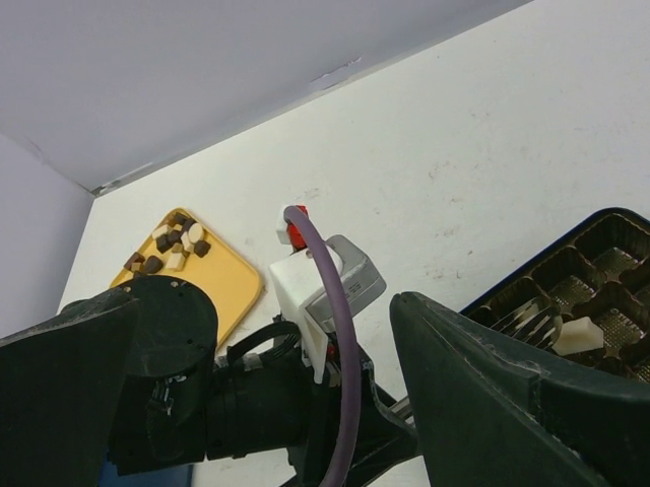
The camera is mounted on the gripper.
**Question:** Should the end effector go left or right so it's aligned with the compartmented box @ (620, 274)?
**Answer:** right

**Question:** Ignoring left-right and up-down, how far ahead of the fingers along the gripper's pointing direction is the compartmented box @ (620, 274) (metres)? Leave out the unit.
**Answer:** 0.129

